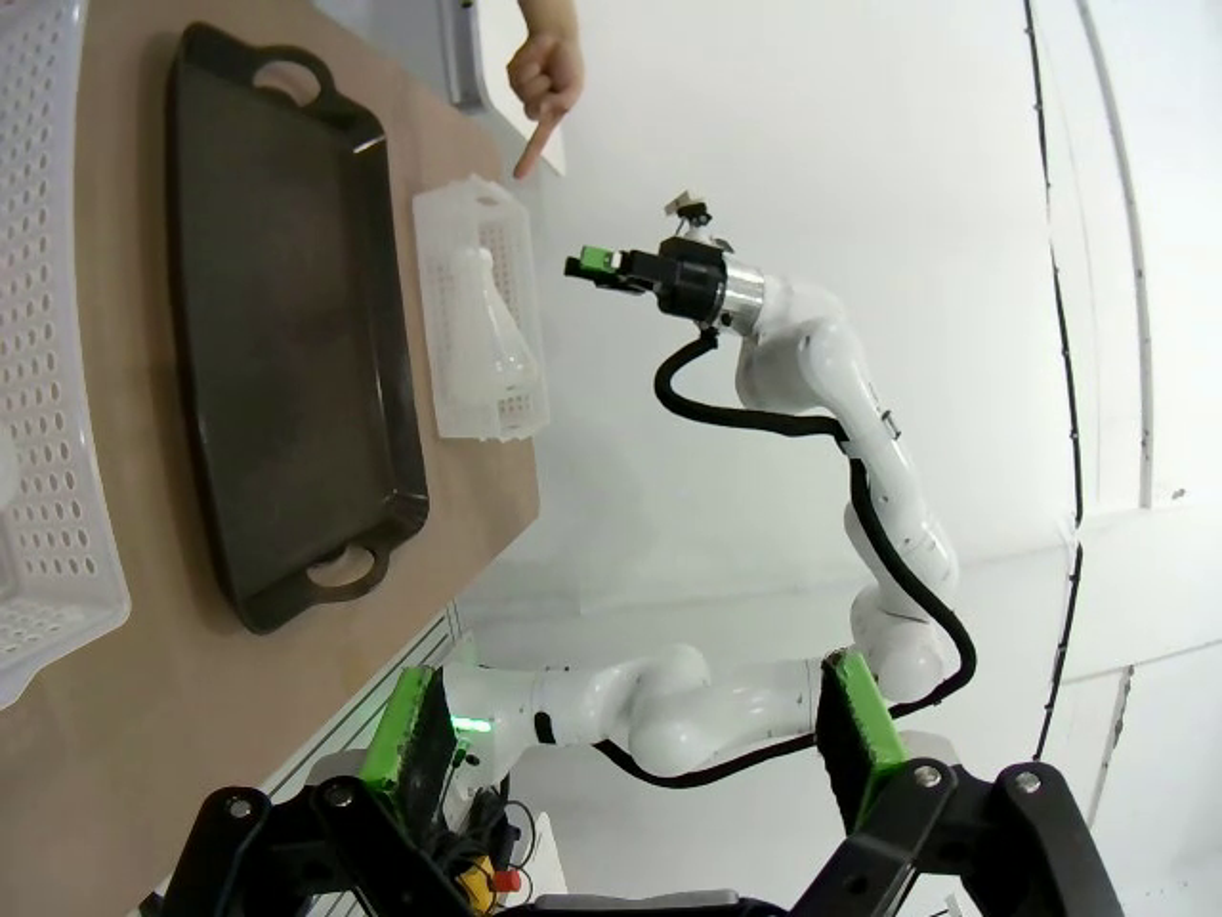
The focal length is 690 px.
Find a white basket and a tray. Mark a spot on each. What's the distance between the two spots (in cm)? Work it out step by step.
White basket: at (464, 214), depth ~ 67.2 cm
Tray: at (281, 224), depth ~ 45.9 cm
Gap across the image ~ 12.4 cm
Depth gap = 67.2 - 45.9 = 21.3 cm
Distance = sqrt(gap across the image**2 + depth gap**2) = sqrt(12.4**2 + 21.3**2) = 24.6 cm
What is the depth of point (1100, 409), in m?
1.526
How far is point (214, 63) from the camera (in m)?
0.351
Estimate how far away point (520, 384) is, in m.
0.852
